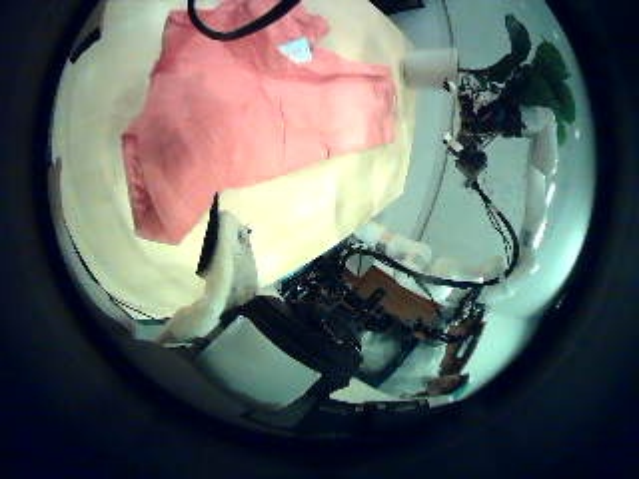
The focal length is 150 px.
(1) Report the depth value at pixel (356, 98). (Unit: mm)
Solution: 325
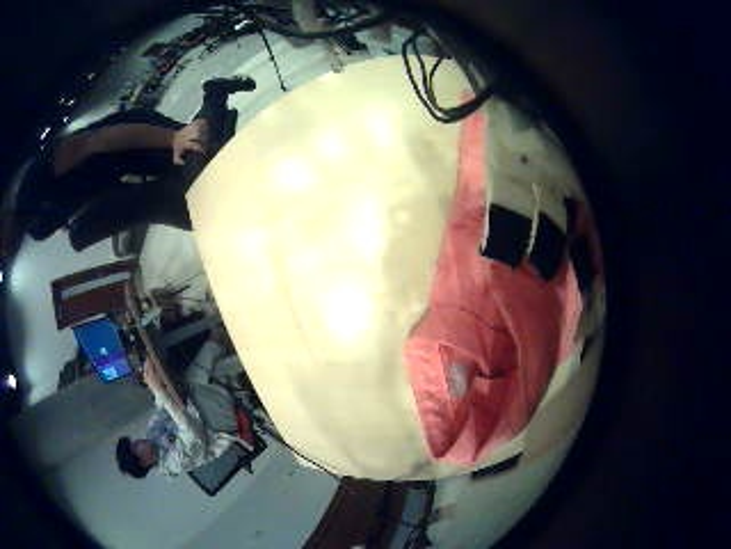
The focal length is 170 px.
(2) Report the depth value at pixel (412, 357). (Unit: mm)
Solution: 157
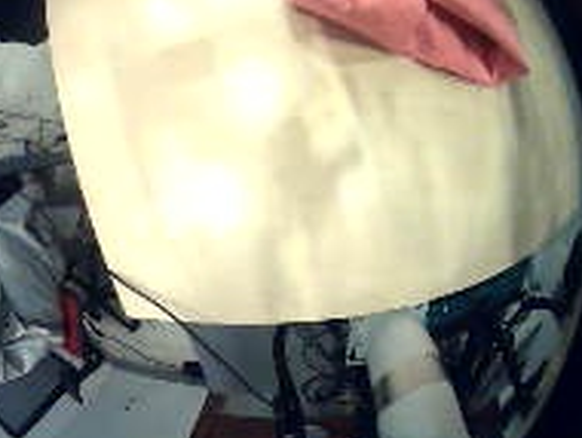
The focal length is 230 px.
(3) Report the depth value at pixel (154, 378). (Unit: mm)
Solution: 1336
